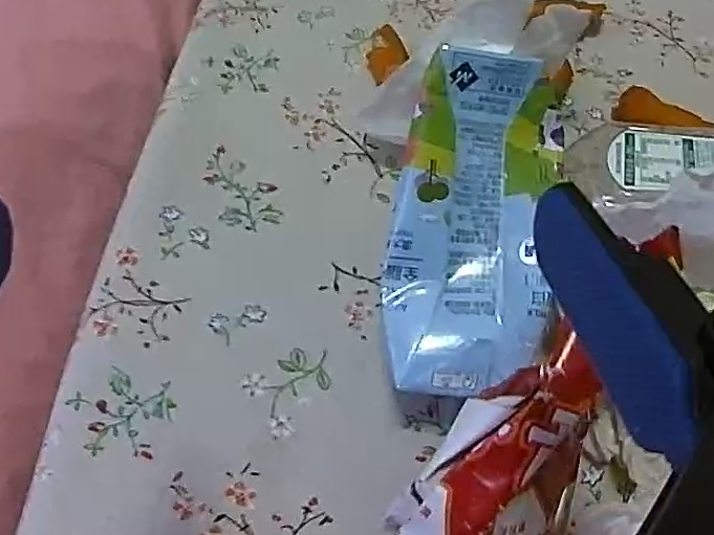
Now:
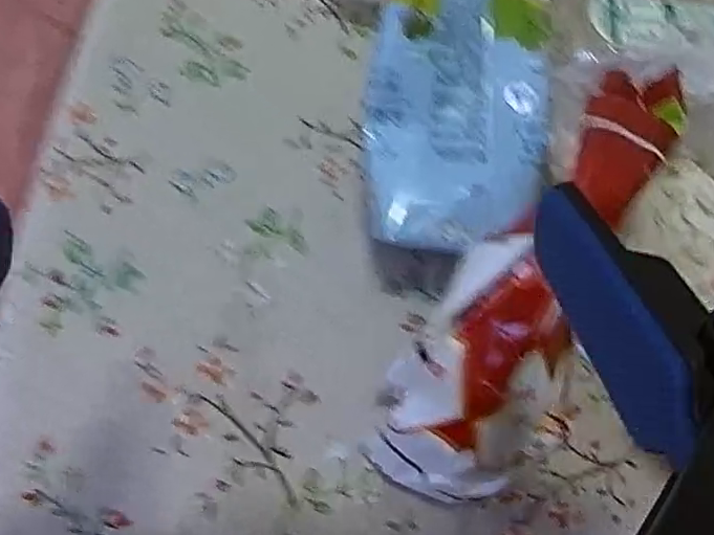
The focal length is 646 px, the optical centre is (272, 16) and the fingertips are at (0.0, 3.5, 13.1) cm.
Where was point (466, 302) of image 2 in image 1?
[454, 454]
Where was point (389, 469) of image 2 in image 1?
out of view
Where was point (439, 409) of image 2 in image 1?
out of view
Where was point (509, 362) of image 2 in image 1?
[491, 508]
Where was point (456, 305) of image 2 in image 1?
[446, 455]
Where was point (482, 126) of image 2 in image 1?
[493, 280]
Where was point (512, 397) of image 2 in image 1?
[499, 534]
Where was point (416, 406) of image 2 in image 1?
out of view
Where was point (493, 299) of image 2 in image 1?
[476, 454]
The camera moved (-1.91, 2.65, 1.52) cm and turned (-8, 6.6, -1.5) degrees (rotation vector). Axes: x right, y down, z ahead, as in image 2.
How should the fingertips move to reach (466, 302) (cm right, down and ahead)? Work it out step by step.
Match in image 1: (454, 454)
Lens distortion: too large to triangulate
Depth by eye: about 14.9 cm
Right of the camera: about 5.0 cm
Down from the camera: about 7.3 cm
Offset = (right, down, depth) - fingertips = (5.0, 7.3, 14.9) - (0.0, 3.5, 13.1) = (5.0, 3.8, 1.8) cm
Between the fingers? no
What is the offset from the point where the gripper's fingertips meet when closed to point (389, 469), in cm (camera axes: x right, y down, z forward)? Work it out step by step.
Match in image 1: out of view, so can't triangulate
Depth by eye: about 15.3 cm
Right of the camera: about 3.4 cm
Down from the camera: about 13.3 cm
Offset = (right, down, depth) - fingertips = (3.4, 13.3, 15.3) - (0.0, 3.5, 13.1) = (3.4, 9.8, 2.2) cm
Between the fingers? no
